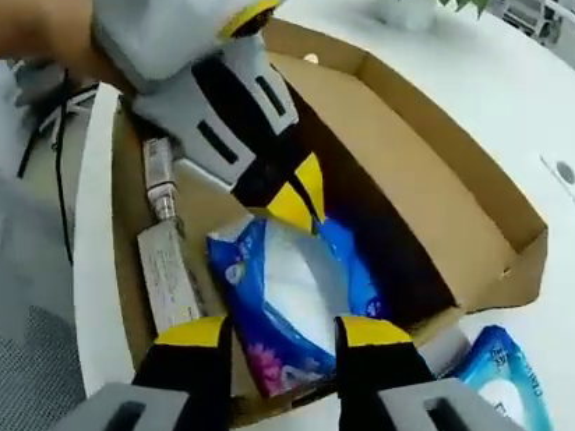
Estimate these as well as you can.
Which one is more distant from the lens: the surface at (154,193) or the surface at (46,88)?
the surface at (46,88)

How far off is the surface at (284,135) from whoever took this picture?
6.4 inches

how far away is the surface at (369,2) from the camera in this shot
24.2 inches

